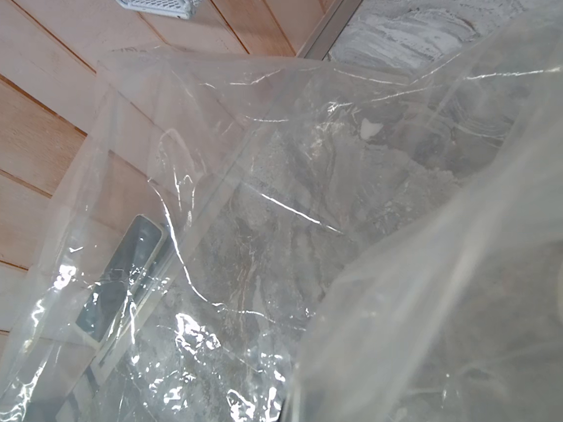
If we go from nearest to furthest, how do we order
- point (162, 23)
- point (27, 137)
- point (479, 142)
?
1. point (479, 142)
2. point (27, 137)
3. point (162, 23)

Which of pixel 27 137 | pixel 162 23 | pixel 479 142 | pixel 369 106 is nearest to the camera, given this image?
pixel 479 142

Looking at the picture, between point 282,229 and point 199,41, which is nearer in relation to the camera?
point 282,229

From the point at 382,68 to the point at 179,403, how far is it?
30.5cm

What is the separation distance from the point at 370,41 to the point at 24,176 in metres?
0.34

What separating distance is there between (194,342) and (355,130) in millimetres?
206

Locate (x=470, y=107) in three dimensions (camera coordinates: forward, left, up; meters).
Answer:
(0.224, -0.132, 0.068)

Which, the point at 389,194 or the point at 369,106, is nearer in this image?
the point at 389,194

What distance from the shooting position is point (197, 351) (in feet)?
0.86

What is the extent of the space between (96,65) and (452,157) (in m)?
0.32

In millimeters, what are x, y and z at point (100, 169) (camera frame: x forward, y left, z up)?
(355, 184, 39)

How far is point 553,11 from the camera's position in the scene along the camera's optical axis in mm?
219

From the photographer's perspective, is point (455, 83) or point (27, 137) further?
point (27, 137)

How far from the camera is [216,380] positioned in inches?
9.54

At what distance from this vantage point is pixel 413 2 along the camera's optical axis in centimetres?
30.3

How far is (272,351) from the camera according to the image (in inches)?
9.04

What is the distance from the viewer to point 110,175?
14.20 inches

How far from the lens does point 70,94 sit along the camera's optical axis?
323mm

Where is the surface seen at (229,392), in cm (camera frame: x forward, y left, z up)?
(23.3, 3.6, -11.9)

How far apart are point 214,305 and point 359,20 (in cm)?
29.3

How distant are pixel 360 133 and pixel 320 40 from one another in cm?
14.6

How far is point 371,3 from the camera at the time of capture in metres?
0.34

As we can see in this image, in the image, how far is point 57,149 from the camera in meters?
0.33
